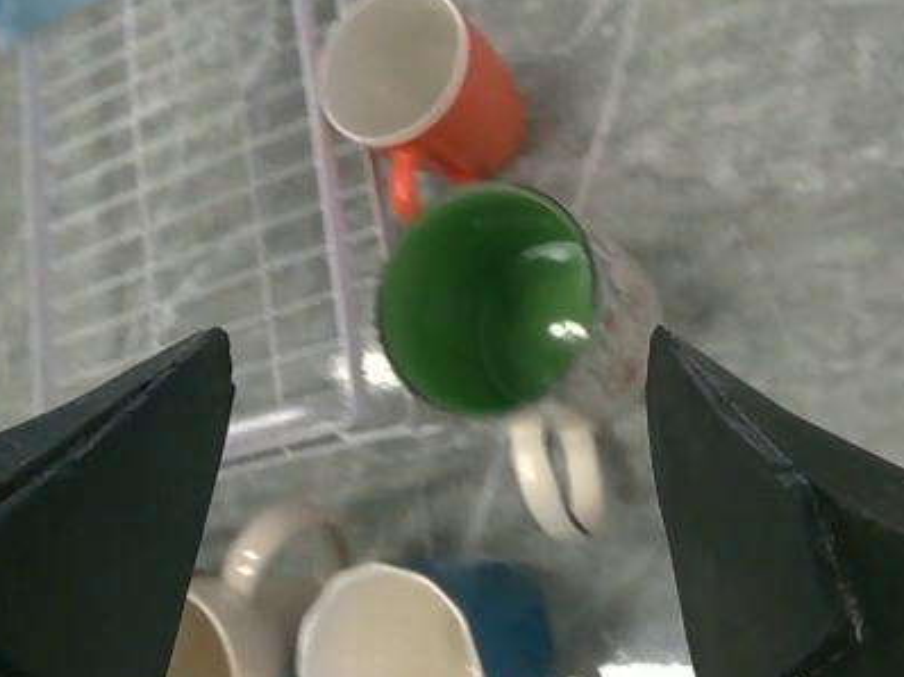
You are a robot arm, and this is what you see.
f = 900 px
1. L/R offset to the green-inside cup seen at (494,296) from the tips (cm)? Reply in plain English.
Measured sideways from the fingers, the position of the green-inside cup seen at (494,296) is 1.9cm right.
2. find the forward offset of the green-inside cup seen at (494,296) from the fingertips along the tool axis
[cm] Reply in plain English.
The green-inside cup seen at (494,296) lies ahead of the gripper tips, along the gripper axis, by 20.1cm.
